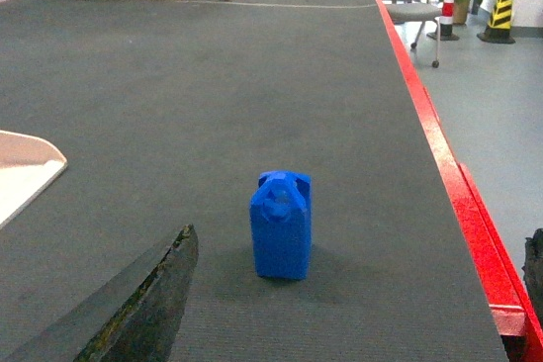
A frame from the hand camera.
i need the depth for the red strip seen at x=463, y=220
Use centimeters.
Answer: Somewhere near 43.5 centimeters.
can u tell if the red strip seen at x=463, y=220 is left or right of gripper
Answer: Right!
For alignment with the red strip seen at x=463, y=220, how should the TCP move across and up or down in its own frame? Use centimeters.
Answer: Go 14.0 centimeters to the right and 22.7 centimeters down.
